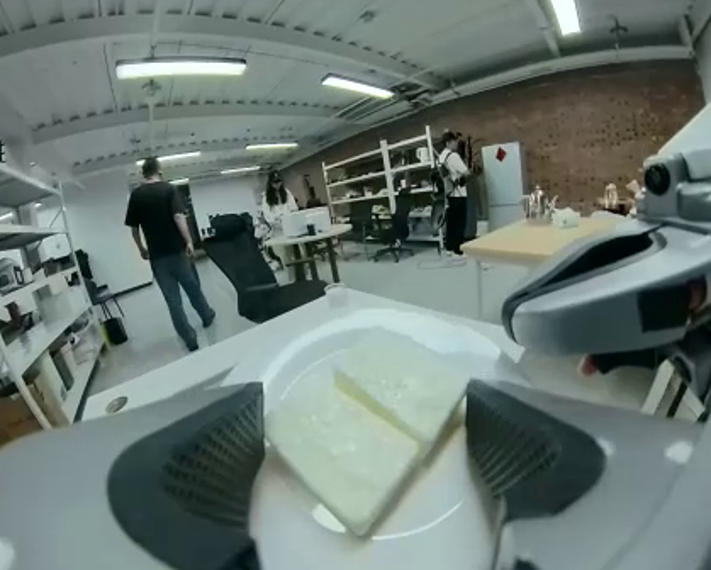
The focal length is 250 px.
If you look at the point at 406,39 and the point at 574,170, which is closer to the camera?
the point at 406,39

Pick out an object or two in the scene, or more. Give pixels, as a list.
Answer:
- food (370,421)

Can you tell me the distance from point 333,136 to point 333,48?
307.4 cm

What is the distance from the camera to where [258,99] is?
3135 millimetres

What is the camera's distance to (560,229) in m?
1.06

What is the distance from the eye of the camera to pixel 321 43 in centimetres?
188.7

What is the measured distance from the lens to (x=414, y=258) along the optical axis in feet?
11.67

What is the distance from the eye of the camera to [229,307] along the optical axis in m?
3.01

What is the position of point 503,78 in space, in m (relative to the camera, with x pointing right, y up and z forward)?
(1.973, 2.762, 2.491)

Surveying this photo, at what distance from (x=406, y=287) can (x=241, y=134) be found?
14.947 ft

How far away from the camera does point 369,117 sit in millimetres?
4124

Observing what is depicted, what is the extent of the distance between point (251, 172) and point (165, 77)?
10.935 feet

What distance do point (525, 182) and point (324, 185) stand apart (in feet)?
12.49

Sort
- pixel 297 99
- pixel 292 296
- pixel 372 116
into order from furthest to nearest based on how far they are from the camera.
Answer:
1. pixel 372 116
2. pixel 297 99
3. pixel 292 296

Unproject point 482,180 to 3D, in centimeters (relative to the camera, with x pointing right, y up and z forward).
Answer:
(181.2, 147.6, 320.6)

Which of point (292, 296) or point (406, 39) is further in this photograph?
point (406, 39)

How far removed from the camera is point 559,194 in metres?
2.72

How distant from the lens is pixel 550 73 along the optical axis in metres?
2.16
